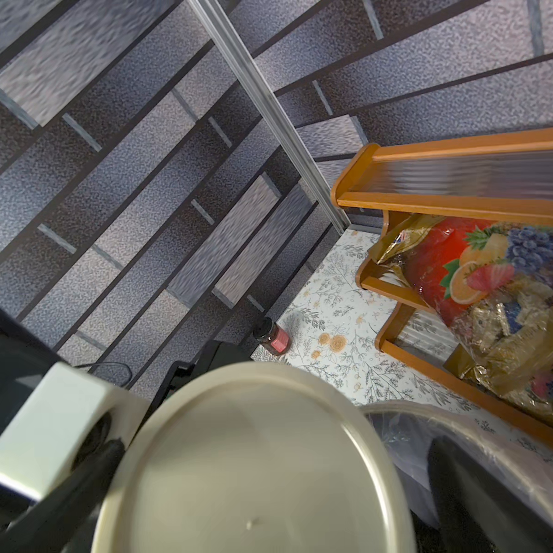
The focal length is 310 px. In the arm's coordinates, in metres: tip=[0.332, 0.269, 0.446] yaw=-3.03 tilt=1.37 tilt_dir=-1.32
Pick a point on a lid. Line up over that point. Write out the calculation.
Lid: pixel (308, 467)
Where the gripper would land: (281, 458)
Gap right in the image ≈ 0.006 m
Gap up in the image ≈ -0.003 m
Image right, in the arm's axes = (cos(yaw), sin(yaw)) = (cos(-3.03), sin(-3.03)) = (-0.994, -0.111)
Image up, in the arm's axes = (-sin(yaw), cos(yaw)) = (0.111, -0.994)
Move = gap right × image right + gap up × image up = 0.006 × (-0.994, -0.111) + (-0.003) × (0.111, -0.994) = (-0.006, 0.002) m
Goal = tip + move = (0.332, 0.269) + (-0.006, 0.002) = (0.326, 0.271) m
Length of the move = √((-0.006)² + 0.002²) = 0.006 m
Lined up already (within 0.02 m)? 0.006 < 0.02, so yes
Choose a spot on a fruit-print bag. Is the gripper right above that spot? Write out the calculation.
Fruit-print bag: pixel (526, 289)
Where the gripper would land: (281, 458)
Gap right in the image ≈ 0.144 m
Gap up in the image ≈ 0.192 m
Image right, in the arm's axes = (cos(yaw), sin(yaw)) = (cos(-3.03), sin(-3.03)) = (-0.994, -0.111)
Image up, in the arm's axes = (-sin(yaw), cos(yaw)) = (0.111, -0.994)
Move = gap right × image right + gap up × image up = 0.144 × (-0.994, -0.111) + 0.192 × (0.111, -0.994) = (-0.122, -0.207) m
Goal = tip + move = (0.332, 0.269) + (-0.122, -0.207) = (0.210, 0.062) m
Length of the move = √((-0.122)² + (-0.207)²) = 0.240 m
Lined up (within 0.02 m)? 0.240 ≥ 0.02, so no
